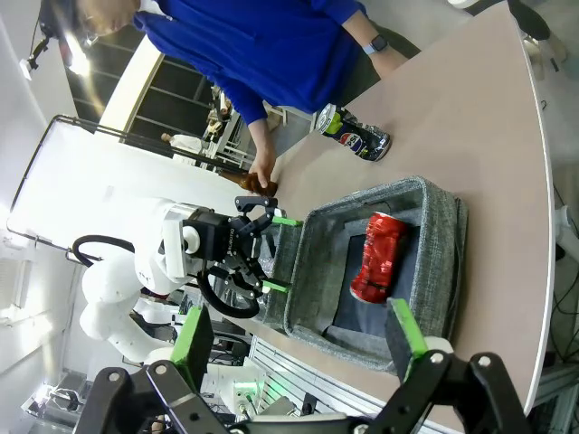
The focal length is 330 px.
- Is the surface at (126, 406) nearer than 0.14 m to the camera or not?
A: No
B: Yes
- B: Yes
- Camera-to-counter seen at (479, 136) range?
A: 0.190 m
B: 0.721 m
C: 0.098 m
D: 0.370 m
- D: 0.370 m
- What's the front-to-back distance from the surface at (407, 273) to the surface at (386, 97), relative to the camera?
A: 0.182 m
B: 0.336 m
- A: 0.182 m
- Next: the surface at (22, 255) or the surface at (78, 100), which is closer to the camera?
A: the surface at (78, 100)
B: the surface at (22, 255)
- B: the surface at (22, 255)
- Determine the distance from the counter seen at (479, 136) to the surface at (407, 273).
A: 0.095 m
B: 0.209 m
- B: 0.209 m
